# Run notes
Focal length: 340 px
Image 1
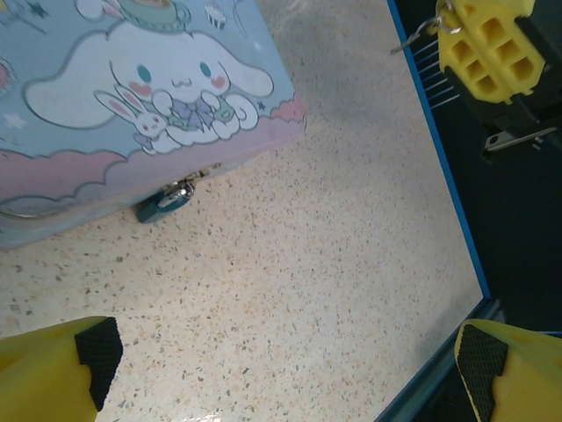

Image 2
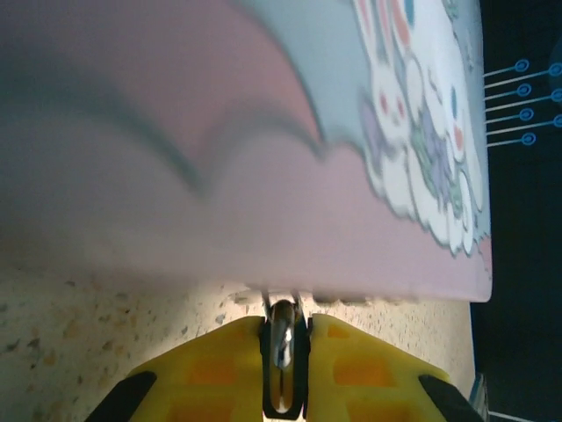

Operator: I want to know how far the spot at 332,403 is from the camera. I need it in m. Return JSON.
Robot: {"estimate_m": 0.055}
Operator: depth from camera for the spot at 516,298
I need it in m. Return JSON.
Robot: {"estimate_m": 0.522}
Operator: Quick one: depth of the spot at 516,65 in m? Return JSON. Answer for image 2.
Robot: {"estimate_m": 0.514}
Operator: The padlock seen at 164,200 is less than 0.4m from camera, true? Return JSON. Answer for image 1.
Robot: {"estimate": true}
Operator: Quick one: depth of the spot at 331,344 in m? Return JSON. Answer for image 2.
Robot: {"estimate_m": 0.074}
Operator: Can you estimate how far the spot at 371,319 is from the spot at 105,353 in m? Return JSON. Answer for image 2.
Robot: {"estimate_m": 0.169}
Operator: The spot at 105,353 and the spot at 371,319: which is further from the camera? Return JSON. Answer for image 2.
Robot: {"estimate": "spot at 371,319"}
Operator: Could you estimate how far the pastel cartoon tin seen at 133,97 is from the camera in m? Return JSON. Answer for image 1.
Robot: {"estimate_m": 0.141}
